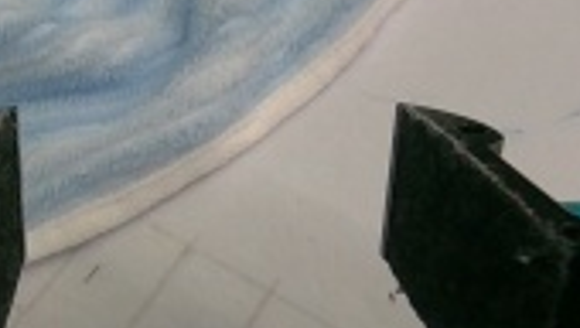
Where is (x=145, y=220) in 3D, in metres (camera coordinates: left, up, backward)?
(0.032, -0.012, -0.159)

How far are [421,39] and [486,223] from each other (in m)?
0.122

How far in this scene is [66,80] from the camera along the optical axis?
0.178 meters

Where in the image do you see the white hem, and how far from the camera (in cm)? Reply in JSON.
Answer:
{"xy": [226, 152], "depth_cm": 17.2}

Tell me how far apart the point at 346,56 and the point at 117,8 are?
0.062 m

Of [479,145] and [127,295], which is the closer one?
[479,145]

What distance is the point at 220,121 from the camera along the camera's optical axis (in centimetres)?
17.7

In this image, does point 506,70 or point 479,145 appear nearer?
point 479,145

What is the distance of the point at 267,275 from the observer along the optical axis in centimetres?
15.5

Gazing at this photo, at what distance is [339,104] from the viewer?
184 millimetres

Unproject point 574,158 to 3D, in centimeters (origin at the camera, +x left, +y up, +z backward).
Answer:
(-6.1, 0.1, -18.1)

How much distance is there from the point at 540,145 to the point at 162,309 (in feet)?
0.309

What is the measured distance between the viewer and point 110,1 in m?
0.198

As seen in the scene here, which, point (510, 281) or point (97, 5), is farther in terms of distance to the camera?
point (97, 5)

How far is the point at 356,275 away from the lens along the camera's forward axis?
15.8cm

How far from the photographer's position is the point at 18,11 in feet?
0.590

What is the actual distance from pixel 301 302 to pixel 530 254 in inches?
3.12

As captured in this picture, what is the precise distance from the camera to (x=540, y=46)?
202mm
